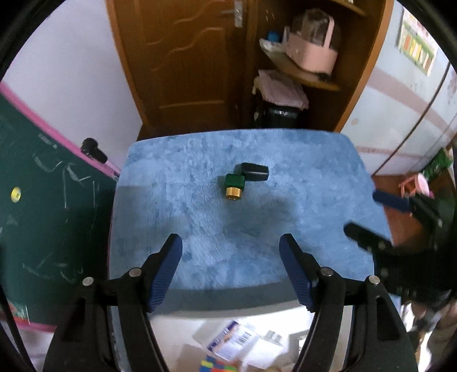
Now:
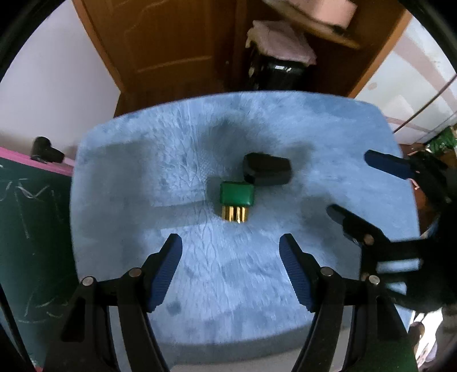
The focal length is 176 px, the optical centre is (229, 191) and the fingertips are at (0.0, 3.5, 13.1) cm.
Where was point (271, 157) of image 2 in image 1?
[257, 165]
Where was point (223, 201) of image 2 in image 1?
[227, 184]
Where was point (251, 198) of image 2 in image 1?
[243, 183]
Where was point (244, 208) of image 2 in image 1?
[239, 189]
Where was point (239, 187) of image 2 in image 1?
[236, 177]
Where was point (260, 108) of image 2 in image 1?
[253, 139]
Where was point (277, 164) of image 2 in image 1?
[260, 169]
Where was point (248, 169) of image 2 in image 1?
[242, 169]
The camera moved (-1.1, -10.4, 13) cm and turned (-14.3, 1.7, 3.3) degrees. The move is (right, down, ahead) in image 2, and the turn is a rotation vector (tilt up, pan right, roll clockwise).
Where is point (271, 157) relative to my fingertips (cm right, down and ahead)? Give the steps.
Same point in image 1: (257, 165)
Lens distortion: small
Without the rotation = (257, 165) rotated by (14.3, -1.7, -3.3) degrees = (251, 116)
Shift in y = 116 − 157 = -41 px
Pixels from centre = 116 − 191 = -75 px
Depth = (focal length × move down − pixels from centre × move ahead) / shift = (176 × (-10.4) − (-75) × 13) / (-41) = (-1830.4 − (-975)) / (-41) = -855.4 / (-41) = 20.9 cm
Right of the camera ≈ 5.2 cm
Down from the camera ≈ -4.2 cm
Offset = (right, down, depth) − fingertips = (5.2, -4.2, 20.9) − (0.0, 3.5, 13.1) = (5.2, -7.7, 7.8) cm
Between the fingers? no
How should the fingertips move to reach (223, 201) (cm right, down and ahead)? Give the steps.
Same point in image 1: (227, 184)
Lens distortion: small
Without the rotation = (227, 184) rotated by (14.3, -1.7, -3.3) degrees = (220, 139)
Shift in y = 139 − 201 = -62 px
Pixels from centre = 139 − 191 = -52 px
Depth = (focal length × move down − pixels from centre × move ahead) / shift = (176 × (-10.4) − (-52) × 13) / (-62) = (-1830.4 − (-676)) / (-62) = -1154.4 / (-62) = 18.6 cm
Right of the camera = (x − centre x) × depth / focal length = (223 − 229) × 18.6 / 176 = -0.6 cm
Down from the camera = (y − centre y) × depth / focal length = (201 − 191) × 18.6 / 176 = 1.1 cm
Offset = (right, down, depth) − fingertips = (-0.6, 1.1, 18.6) − (0.0, 3.5, 13.1) = (-0.6, -2.4, 5.5) cm
Between the fingers? no
